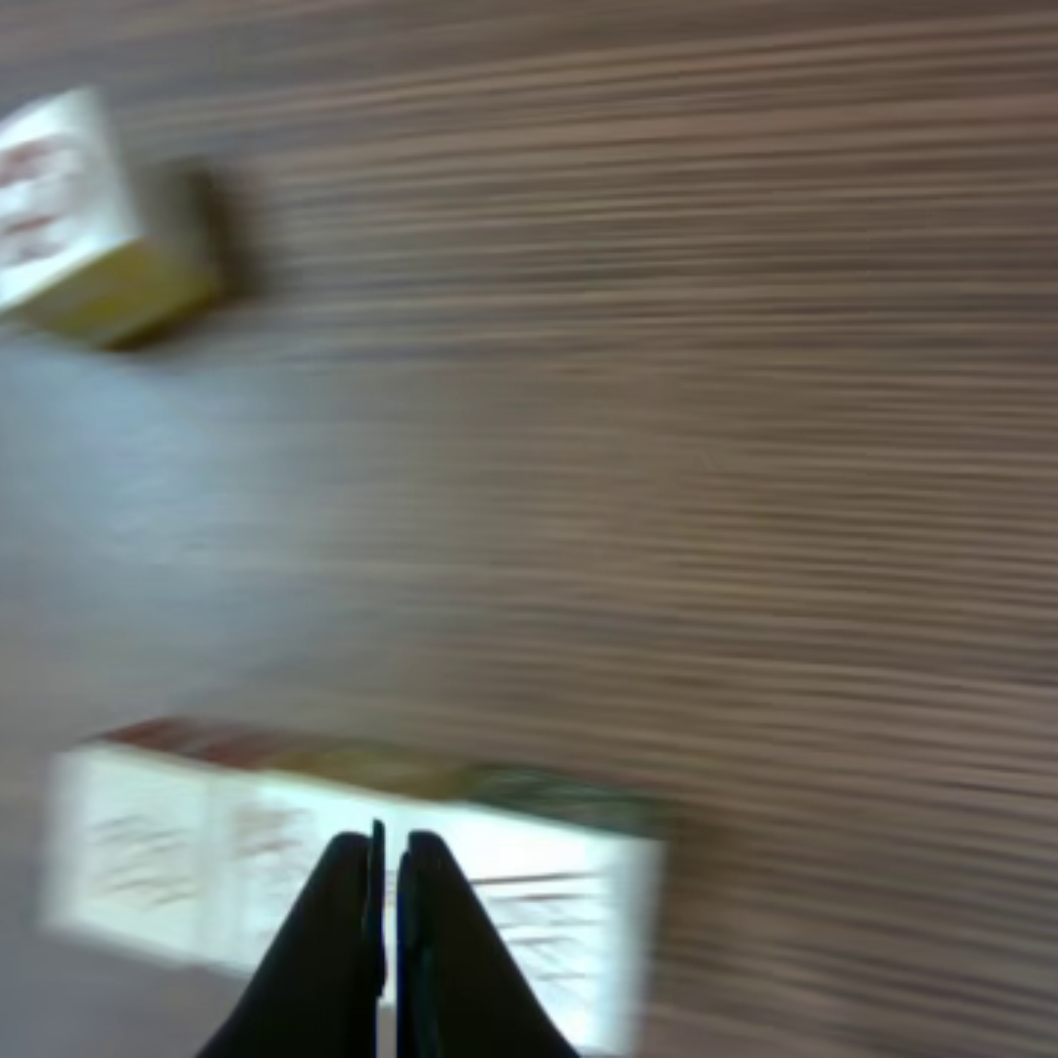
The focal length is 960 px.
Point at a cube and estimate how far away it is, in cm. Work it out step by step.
Location: (66, 233)
Opposite edges: (21, 114), (108, 345)
Span in pixels = √((108 - 21)² + (345 - 114)²) = 247 px
True span ≈ 4.1 cm
Depth = focal length · true span / span in pixels = 960 · 4.1 / 247 = 15.9 cm
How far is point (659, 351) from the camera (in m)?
0.15
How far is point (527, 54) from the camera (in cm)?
16.4
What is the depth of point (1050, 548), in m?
0.14
